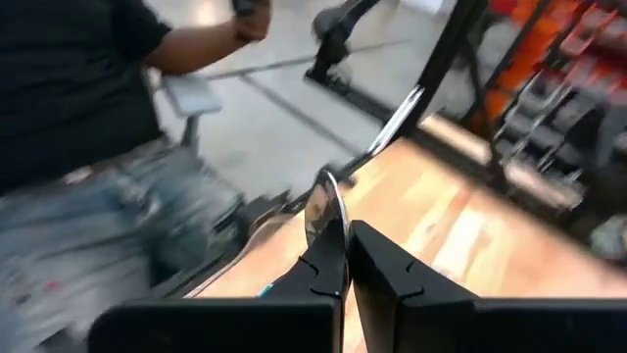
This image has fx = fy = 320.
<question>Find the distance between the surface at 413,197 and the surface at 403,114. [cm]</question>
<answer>about 17.7 cm</answer>
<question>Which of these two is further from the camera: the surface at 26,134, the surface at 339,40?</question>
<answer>the surface at 339,40</answer>
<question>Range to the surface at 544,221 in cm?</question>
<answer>about 58.6 cm</answer>
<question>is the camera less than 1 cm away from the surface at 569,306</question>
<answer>no</answer>
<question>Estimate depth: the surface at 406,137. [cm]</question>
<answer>about 68.6 cm</answer>
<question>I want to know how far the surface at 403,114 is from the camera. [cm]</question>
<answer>about 62.4 cm</answer>
